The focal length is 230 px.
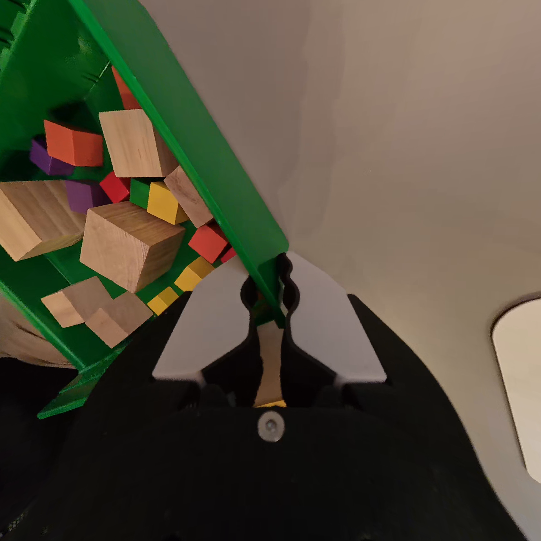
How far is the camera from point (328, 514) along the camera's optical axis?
0.038 meters

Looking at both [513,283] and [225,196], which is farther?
[513,283]

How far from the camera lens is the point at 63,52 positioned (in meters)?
0.140

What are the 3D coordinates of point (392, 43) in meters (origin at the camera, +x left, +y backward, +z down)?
(-0.070, -0.131, -0.131)

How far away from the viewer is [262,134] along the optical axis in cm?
16.6

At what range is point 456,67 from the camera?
0.128 m

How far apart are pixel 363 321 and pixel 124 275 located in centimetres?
17.8

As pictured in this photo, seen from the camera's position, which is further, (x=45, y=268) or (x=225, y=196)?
(x=45, y=268)

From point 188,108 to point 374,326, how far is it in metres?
0.137

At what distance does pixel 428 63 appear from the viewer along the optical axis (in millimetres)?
131

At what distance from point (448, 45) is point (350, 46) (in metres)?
0.053

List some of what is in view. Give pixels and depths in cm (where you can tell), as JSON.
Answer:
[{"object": "yellow box", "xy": [269, 404]}, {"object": "white base plate", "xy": [521, 380], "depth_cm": 19.0}, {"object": "green box", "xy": [204, 164], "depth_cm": 10.3}]

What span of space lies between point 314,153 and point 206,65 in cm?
9.5

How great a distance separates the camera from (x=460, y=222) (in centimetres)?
15.8

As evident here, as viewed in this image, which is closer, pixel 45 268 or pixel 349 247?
pixel 349 247

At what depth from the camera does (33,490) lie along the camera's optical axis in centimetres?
30.2

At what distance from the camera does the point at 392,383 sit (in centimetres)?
6.2

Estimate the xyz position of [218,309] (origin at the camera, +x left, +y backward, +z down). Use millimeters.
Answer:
(19, -84, 15)
